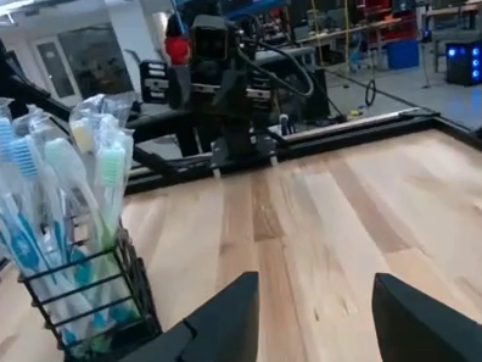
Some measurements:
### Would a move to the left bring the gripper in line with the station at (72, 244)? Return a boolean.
true

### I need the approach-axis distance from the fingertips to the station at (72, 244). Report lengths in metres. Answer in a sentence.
Ignoring sideways offset, the station at (72, 244) is ahead of the fingertips along the tool axis by 0.183 meters.

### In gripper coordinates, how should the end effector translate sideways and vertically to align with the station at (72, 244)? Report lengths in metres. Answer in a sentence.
In the gripper frame, pointing the fingers straight at the station at (72, 244) calls for a shift of 0.171 meters to the left and 0.069 meters down.

